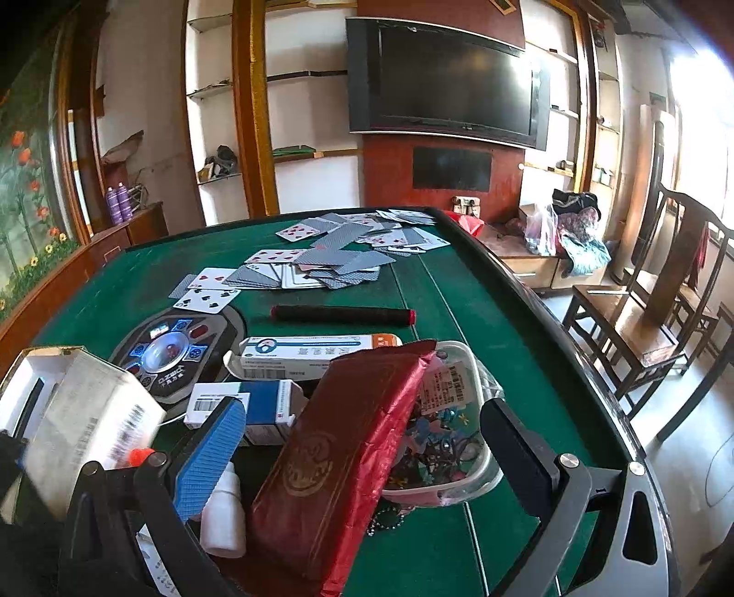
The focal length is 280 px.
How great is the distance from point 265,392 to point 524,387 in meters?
0.204

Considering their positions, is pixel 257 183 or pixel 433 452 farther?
pixel 257 183

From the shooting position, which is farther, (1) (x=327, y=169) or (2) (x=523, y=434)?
(1) (x=327, y=169)

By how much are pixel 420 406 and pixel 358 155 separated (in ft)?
5.122

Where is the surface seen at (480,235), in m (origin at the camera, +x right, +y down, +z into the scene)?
(0.715, -0.493, 1.544)

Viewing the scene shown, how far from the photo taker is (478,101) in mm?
1116

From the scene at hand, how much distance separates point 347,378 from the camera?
0.561ft

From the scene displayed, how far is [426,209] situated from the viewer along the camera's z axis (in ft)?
1.924

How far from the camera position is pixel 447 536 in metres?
0.122

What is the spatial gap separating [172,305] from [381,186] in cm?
142.8

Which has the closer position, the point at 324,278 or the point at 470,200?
the point at 324,278

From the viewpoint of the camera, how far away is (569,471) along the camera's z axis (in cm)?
5.4

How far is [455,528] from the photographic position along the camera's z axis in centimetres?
12.6

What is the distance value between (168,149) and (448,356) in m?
1.878

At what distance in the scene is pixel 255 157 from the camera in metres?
1.241

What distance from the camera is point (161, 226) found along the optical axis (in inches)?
54.32

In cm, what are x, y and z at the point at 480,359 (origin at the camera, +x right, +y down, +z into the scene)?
(10.6, 3.8, 23.6)

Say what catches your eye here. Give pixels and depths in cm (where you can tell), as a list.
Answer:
- clear tub [459,459]
- red pouch [340,455]: 12.1 cm
